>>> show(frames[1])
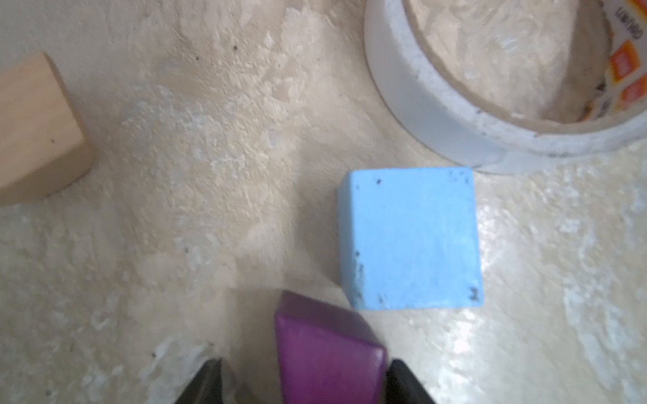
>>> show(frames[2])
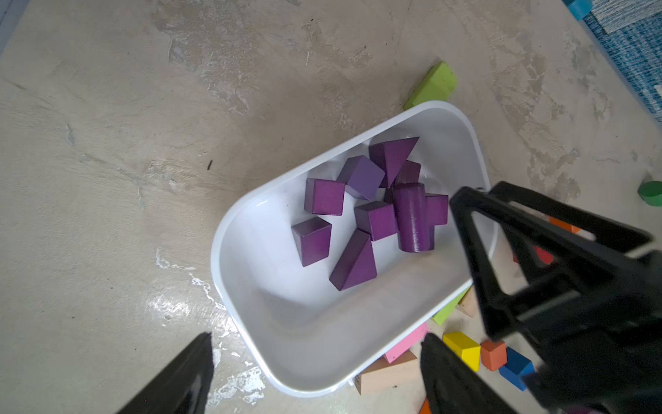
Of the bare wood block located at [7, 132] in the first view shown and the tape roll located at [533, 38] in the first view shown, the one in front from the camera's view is the bare wood block.
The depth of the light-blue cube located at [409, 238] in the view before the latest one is 76 millimetres.
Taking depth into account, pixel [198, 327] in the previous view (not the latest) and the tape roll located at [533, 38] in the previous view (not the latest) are 137 millimetres apart.
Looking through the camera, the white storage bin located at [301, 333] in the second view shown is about 242 millimetres away.
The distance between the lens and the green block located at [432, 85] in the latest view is 261 millimetres.
